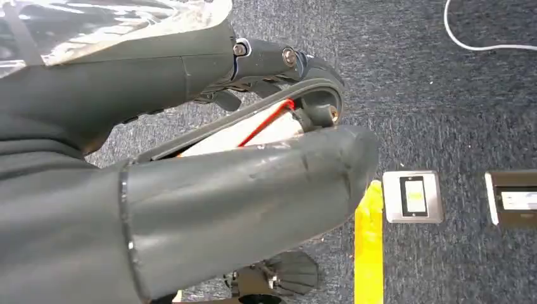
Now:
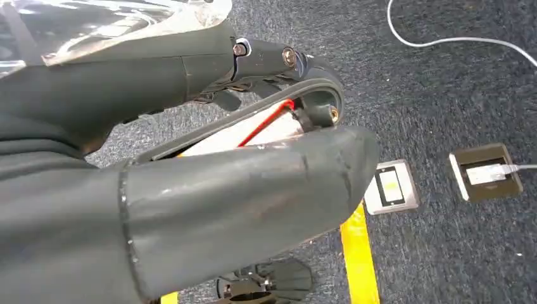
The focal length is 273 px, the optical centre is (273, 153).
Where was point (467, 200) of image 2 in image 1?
[496, 224]
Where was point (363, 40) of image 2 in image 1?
[412, 35]
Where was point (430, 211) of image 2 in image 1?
[453, 229]
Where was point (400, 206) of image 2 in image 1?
[421, 219]
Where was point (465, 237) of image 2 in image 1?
[486, 262]
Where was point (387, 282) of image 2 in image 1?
[394, 292]
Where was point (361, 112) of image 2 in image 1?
[397, 114]
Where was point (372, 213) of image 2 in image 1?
[390, 221]
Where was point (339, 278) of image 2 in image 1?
[345, 280]
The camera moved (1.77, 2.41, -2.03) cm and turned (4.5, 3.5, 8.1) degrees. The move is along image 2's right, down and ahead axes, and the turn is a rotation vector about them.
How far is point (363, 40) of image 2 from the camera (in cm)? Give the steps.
Match in image 1: (412, 35)
Lens distortion: small
Without the rotation = (412, 35) rotated by (-4.5, -3.5, -8.1) degrees = (372, 46)
Disparity in x = 372 - 363 = 9 px, too small to triangulate
Depth by eye ≈ 76.1 cm
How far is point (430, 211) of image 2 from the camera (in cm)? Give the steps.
Match in image 1: (453, 229)
Lens distortion: small
Without the rotation = (453, 229) rotated by (-4.5, -3.5, -8.1) degrees = (444, 224)
Disparity in x = 444 - 430 = 14 px
Pixels from centre = 444 - 273 = 171 px
Depth = (focal length · move right - pixels from centre · move ahead) / disparity = (273 · 1.77 - 171 · (-2.03)) / 14 = (483.21 - (-347.13)) / 14 = 830.34 / 14 = 59.3 cm
